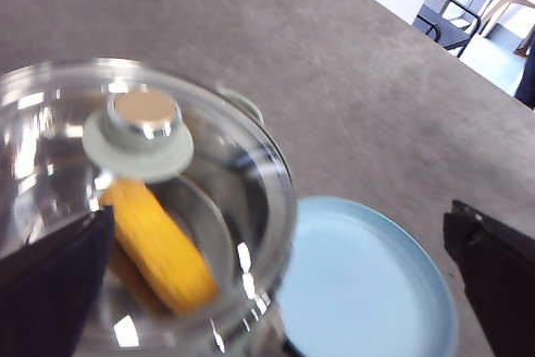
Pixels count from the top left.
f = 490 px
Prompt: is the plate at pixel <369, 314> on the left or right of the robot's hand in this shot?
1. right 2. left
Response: 1

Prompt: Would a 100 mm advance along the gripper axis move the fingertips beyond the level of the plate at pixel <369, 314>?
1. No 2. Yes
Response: 1

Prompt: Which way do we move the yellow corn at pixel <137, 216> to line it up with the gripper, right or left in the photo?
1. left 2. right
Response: 2

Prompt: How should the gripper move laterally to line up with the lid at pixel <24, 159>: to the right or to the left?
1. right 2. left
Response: 2

